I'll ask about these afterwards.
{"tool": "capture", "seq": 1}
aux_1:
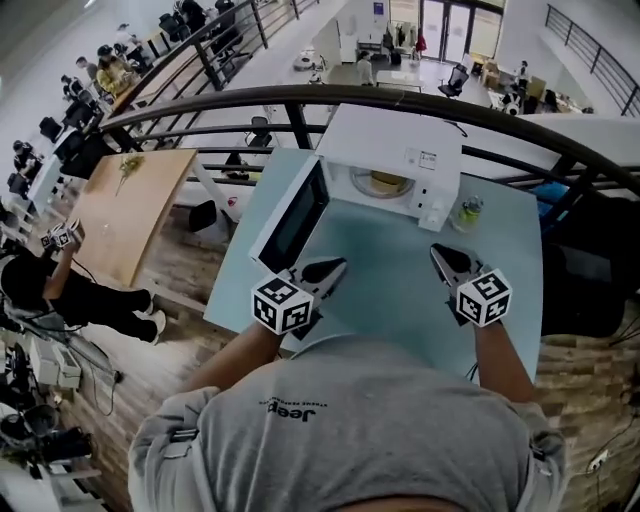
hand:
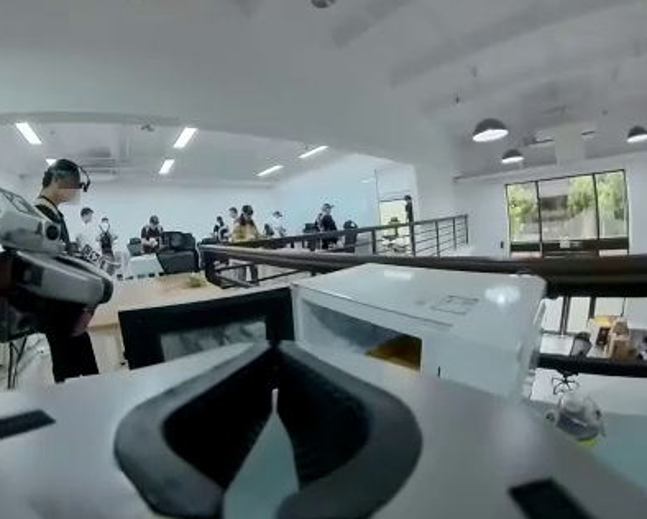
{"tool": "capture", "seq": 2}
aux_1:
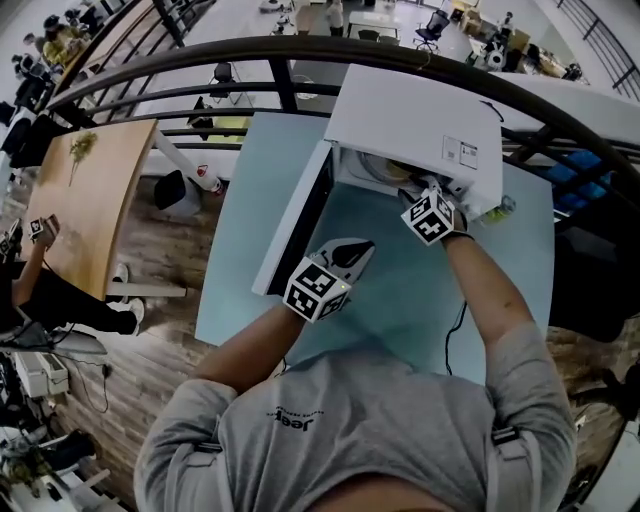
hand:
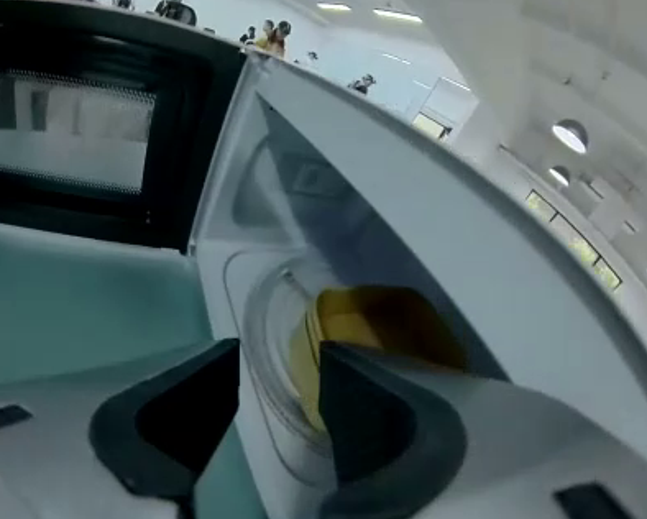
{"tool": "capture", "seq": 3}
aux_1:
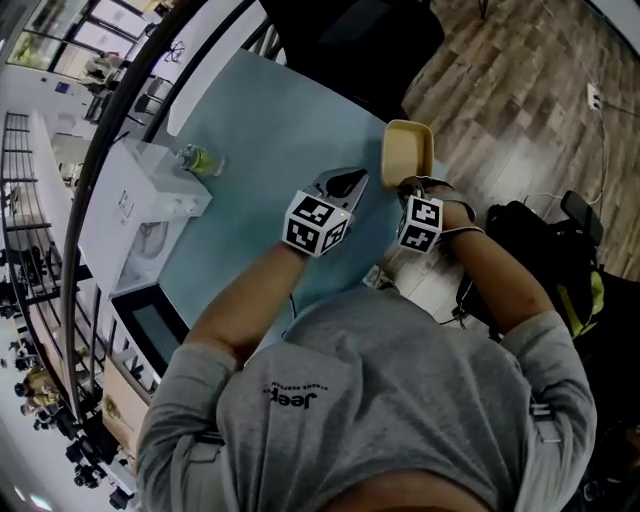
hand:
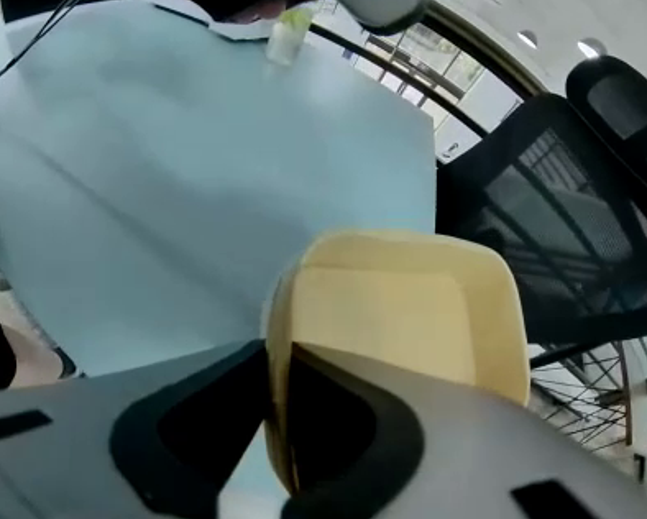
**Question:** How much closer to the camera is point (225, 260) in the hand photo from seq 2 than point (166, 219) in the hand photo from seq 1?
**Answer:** 5.09 m.

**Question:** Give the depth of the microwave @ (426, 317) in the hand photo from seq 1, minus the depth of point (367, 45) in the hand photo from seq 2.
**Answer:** -3.78 m.

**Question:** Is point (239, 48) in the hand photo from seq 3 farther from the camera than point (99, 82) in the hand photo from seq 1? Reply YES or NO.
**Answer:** NO.

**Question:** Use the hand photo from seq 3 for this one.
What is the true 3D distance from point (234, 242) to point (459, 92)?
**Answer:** Approximately 7.56 m.

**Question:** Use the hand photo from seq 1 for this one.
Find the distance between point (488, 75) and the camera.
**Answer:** Approximately 3.22 m.

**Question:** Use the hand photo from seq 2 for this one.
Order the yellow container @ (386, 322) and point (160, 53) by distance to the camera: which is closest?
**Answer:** Point (160, 53).

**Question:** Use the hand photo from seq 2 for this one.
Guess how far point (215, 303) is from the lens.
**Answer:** Approximately 0.23 m.

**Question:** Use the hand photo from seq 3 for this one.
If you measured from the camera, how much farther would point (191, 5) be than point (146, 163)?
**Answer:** Approximately 0.14 m.

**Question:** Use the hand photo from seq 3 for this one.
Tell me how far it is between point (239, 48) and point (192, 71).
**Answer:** Approximately 0.16 m.

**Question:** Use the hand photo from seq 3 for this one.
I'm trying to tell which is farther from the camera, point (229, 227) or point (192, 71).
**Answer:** Point (192, 71).

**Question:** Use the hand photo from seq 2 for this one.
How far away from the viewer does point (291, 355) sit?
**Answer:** Approximately 0.22 m.

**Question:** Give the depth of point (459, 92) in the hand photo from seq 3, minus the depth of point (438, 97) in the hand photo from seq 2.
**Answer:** 1.27 m.

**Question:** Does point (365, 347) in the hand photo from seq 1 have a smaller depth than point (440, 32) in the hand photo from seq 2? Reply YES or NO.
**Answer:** YES.

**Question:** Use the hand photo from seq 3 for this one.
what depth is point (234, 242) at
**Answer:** Approximately 0.21 m.

